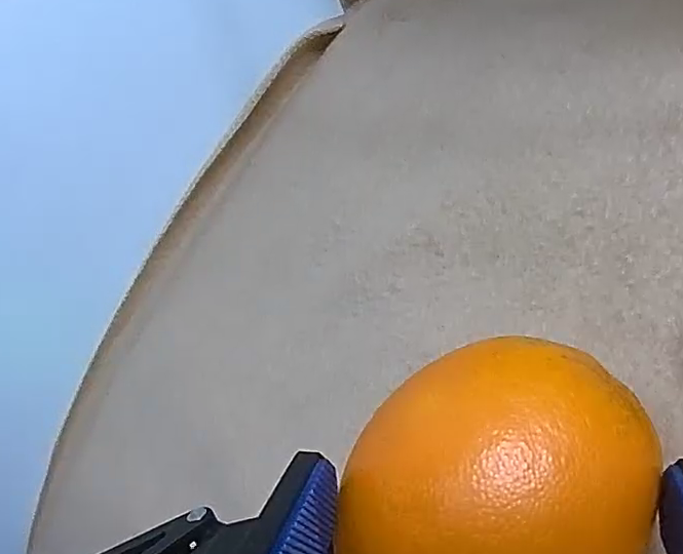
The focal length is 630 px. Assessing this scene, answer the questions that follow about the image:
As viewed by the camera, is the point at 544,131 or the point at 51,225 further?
the point at 51,225

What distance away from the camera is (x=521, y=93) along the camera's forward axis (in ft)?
0.656

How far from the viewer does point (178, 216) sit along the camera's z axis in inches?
12.33

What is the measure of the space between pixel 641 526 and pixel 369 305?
0.122m

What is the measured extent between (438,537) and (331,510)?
25mm

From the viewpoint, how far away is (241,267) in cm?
26.8

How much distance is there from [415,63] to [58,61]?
0.160 metres

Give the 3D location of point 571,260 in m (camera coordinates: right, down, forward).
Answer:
(0.062, -0.005, 0.163)

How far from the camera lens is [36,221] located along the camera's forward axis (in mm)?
279

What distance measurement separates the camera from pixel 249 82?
1.006 feet

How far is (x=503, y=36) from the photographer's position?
21.8 centimetres

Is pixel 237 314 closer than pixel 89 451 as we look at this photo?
Yes

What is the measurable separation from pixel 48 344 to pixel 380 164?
19.7 centimetres

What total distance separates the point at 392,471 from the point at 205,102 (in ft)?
0.785

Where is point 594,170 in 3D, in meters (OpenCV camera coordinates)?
(0.071, -0.031, 0.168)

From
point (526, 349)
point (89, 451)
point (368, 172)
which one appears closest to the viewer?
point (526, 349)

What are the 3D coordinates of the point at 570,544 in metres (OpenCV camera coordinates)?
(0.036, 0.045, 0.093)

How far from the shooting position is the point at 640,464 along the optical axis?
0.101 m

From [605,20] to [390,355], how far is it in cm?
13.2

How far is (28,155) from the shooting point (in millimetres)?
265

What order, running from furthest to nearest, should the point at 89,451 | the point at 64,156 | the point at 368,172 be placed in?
the point at 89,451
the point at 64,156
the point at 368,172

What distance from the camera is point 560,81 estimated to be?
0.624 feet

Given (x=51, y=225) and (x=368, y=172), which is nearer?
(x=368, y=172)
